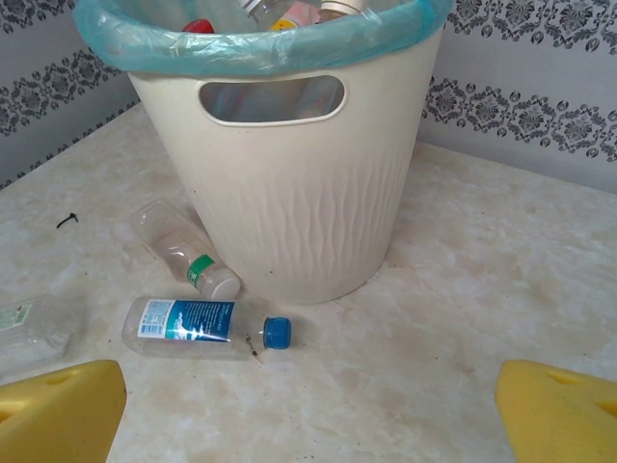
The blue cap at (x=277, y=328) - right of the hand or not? No
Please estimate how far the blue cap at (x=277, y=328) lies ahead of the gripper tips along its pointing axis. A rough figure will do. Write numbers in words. Twenty-two centimetres
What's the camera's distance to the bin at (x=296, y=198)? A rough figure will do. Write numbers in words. Twenty-nine centimetres
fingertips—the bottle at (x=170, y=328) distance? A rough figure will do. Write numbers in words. Thirty centimetres
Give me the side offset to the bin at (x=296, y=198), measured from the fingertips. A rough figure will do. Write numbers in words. Left: one centimetre
